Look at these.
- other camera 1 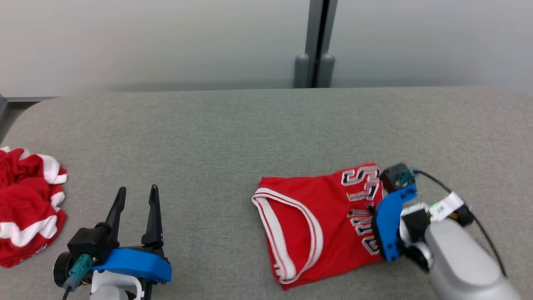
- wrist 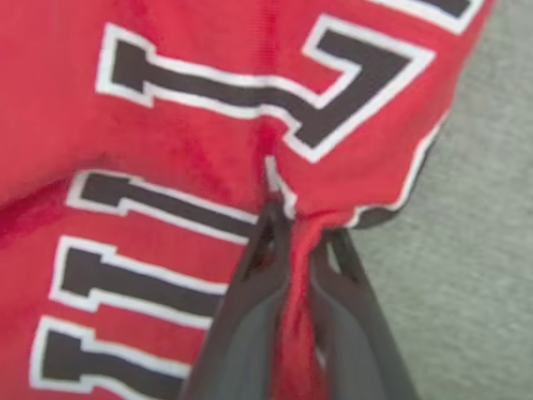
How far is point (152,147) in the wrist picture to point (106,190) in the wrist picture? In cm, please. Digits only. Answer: 1.7
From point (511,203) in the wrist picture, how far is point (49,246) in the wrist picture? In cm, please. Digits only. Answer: 11.5
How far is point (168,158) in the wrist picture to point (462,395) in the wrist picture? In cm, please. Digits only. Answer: 8.9
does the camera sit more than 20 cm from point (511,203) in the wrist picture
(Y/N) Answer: N
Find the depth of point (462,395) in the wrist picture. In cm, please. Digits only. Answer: 10.7
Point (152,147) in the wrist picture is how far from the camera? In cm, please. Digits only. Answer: 10.5
